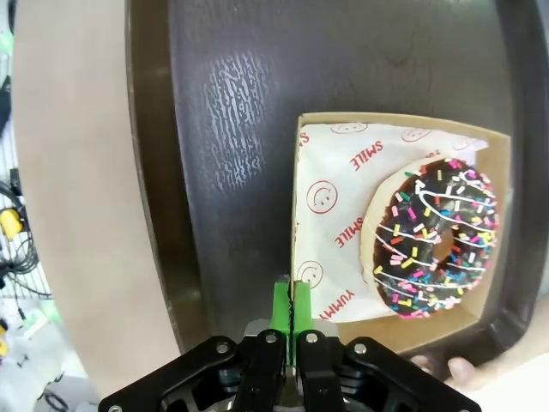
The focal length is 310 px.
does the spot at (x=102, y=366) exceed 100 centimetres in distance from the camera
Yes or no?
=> No
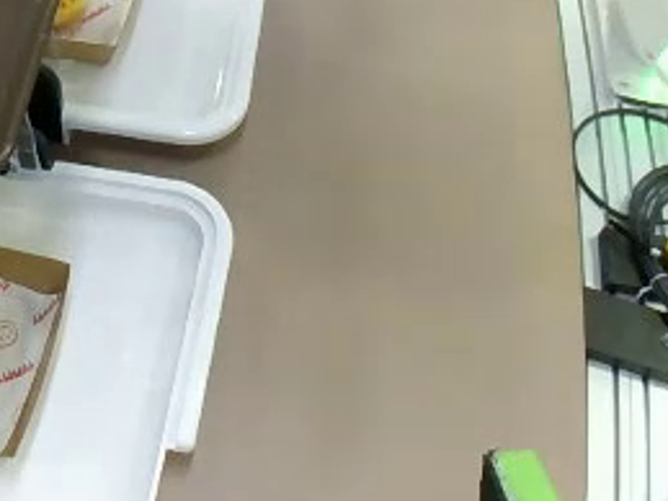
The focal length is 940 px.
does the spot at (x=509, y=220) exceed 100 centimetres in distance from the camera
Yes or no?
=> No
